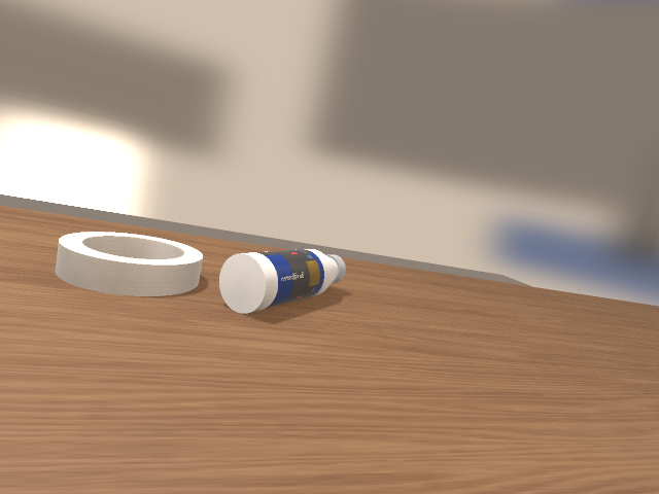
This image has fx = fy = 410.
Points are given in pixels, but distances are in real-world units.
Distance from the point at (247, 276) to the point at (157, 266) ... 0.066 metres
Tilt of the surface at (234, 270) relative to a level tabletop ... 90°
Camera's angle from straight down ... 82°
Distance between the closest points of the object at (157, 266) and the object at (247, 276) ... 0.028 metres
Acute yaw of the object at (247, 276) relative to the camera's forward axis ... 28°
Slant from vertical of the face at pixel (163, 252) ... 0°
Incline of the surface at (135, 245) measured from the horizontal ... 90°
